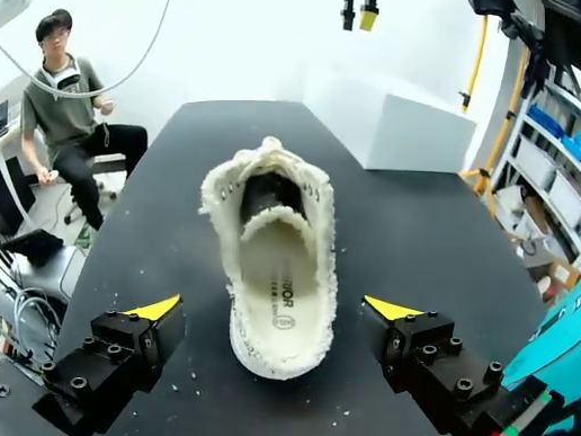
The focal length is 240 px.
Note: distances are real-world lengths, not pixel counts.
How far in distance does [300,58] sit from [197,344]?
5.259 ft

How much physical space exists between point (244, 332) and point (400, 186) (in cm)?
35.1

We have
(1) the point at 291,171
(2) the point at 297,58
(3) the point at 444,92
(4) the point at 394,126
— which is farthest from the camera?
(3) the point at 444,92

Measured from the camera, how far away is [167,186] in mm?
305

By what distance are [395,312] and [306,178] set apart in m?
0.14

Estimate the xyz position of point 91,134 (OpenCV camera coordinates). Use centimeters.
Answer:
(-101.8, -43.8, 85.5)

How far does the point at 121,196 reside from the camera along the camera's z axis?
0.28 metres

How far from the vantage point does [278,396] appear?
0.14 m

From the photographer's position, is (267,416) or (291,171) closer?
(267,416)

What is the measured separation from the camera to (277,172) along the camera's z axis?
8.99 inches

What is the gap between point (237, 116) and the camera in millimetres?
523

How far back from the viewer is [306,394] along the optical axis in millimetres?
145

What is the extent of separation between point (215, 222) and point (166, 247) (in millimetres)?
116

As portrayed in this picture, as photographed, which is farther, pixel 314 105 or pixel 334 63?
pixel 314 105

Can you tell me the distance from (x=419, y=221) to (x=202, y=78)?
151.5cm

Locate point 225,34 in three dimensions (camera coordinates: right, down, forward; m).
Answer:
(-0.374, -1.125, 1.098)

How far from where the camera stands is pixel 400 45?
124.6 centimetres

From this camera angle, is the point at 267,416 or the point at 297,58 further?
the point at 297,58

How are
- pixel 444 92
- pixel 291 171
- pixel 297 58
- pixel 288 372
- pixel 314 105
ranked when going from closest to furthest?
1. pixel 288 372
2. pixel 291 171
3. pixel 314 105
4. pixel 297 58
5. pixel 444 92

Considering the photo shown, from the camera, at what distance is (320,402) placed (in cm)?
14.1

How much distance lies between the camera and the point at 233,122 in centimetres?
49.3

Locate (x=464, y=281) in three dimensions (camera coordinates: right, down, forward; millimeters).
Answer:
(229, 81, 242)

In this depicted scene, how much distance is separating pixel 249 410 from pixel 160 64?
1.70 meters
